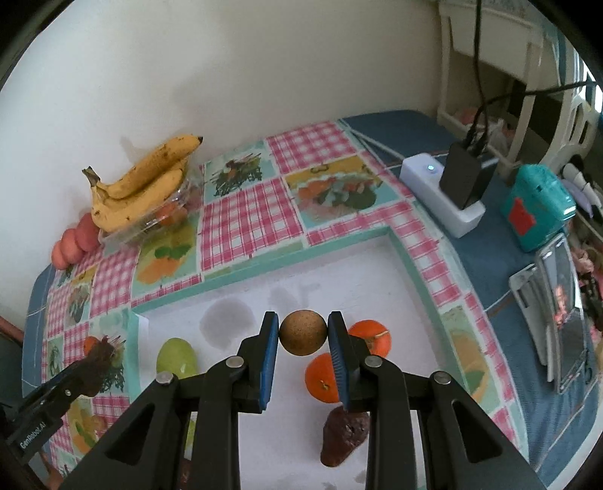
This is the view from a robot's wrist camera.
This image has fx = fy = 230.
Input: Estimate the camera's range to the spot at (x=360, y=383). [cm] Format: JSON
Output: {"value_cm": 6.9}
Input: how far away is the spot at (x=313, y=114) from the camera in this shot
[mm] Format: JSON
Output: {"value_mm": 363}
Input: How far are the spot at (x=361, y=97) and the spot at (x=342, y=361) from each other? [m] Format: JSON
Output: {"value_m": 0.447}
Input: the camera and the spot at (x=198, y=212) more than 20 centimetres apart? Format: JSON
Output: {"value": true}
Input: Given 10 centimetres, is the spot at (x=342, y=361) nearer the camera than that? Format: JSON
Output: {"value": true}
